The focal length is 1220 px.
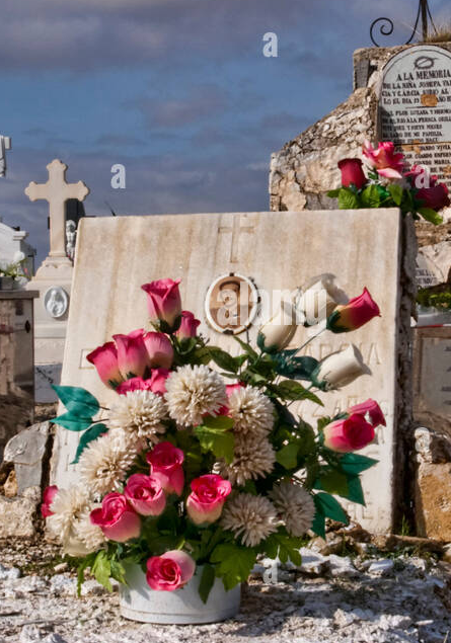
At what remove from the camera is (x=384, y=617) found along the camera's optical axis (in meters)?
2.91

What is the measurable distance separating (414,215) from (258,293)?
145 centimetres

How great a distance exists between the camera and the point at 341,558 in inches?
138

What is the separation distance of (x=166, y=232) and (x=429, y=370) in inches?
143

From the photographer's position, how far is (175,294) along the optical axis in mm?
2985

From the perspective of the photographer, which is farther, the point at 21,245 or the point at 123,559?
the point at 21,245

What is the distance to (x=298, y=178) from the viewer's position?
370 inches

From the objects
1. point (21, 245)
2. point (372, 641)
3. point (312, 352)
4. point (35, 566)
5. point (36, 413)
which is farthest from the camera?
point (21, 245)

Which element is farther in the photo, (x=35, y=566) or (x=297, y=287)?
(x=297, y=287)

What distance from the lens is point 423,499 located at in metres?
5.40

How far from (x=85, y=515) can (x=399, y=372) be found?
6.00 feet

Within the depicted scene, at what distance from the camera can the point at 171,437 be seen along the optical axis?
9.03ft

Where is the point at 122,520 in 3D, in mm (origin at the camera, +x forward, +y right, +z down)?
(2636, -223, 431)

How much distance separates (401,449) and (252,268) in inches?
34.2

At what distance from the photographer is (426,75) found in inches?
369

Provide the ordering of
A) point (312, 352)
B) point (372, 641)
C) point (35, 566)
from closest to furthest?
point (372, 641) → point (35, 566) → point (312, 352)

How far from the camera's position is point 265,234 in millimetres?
4599

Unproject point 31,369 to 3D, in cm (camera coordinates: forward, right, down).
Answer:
(743, -117, 29)

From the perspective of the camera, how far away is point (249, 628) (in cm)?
278

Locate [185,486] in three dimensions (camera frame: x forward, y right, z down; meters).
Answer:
(2.75, -0.09, 0.37)

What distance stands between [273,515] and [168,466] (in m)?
0.27

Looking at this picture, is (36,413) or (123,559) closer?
(123,559)

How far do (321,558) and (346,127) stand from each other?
6.26 m
